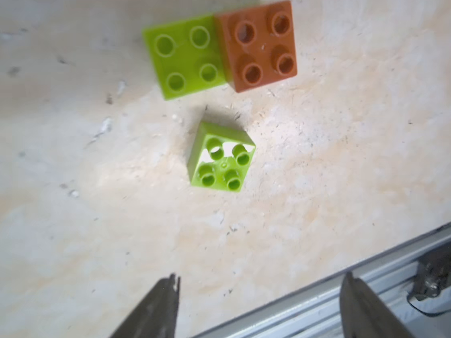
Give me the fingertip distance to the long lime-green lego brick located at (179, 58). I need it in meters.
Roughly 0.094m.
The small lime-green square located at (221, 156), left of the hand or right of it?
Left.
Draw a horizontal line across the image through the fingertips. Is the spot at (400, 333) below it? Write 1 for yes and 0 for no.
1.
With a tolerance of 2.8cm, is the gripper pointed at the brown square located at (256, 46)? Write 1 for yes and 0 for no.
0
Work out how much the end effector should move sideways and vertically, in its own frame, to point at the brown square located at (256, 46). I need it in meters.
Right 0.002m / up 0.067m.
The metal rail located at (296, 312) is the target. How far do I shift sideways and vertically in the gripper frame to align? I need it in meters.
Right 0.044m / down 0.182m.
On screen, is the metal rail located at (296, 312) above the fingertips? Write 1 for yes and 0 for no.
0.
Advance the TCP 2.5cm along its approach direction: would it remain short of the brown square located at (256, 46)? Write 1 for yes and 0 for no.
1
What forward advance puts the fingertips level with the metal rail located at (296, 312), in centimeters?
Roughly 10.0cm.
